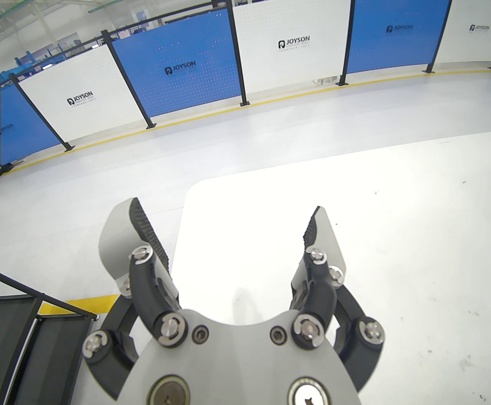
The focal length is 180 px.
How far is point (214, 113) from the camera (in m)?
2.525
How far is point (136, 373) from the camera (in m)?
0.052
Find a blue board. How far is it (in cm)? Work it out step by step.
Location: (178, 65)
Opposite edges: (128, 77), (233, 51)
Apparent span = sqrt((233 - 128)^2 + (77 - 51)^2) = 108 px
Actual span: about 127.9 cm
Depth = focal length * actual span / apparent span = 180 * 127.9 / 108 = 213.2 cm
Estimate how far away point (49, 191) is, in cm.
193.8
